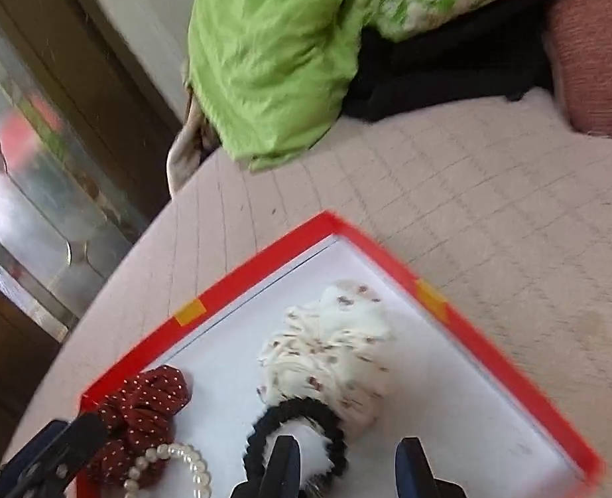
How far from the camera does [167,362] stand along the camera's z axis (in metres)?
0.31

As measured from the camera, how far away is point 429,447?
6.58 inches

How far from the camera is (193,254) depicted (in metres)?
0.44

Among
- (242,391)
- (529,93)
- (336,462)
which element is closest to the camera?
(336,462)

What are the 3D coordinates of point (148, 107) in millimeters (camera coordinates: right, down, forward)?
(-393, -370, 933)

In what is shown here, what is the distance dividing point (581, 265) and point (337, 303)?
157 millimetres

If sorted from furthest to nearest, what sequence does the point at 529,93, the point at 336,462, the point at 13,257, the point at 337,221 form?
the point at 13,257
the point at 529,93
the point at 337,221
the point at 336,462

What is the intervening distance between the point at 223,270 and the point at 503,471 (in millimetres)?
307

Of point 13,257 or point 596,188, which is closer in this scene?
point 596,188

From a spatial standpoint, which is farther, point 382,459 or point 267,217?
point 267,217

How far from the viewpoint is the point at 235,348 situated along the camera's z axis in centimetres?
28.3

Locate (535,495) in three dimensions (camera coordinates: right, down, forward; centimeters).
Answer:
(9.6, 9.9, 12.7)

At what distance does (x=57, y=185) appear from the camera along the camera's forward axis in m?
0.78

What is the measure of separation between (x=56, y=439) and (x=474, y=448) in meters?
0.19

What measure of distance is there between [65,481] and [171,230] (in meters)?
0.41

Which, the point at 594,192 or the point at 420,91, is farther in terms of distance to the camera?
the point at 420,91

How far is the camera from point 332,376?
0.601ft

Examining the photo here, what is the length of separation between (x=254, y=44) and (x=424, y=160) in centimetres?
24.0

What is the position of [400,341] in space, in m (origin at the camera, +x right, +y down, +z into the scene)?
(0.054, 0.052, 0.223)

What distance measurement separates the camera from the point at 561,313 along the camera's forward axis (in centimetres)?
19.7

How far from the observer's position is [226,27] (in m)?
0.47

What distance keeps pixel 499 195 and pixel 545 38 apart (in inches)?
9.34

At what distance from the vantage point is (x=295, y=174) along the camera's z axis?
450 millimetres
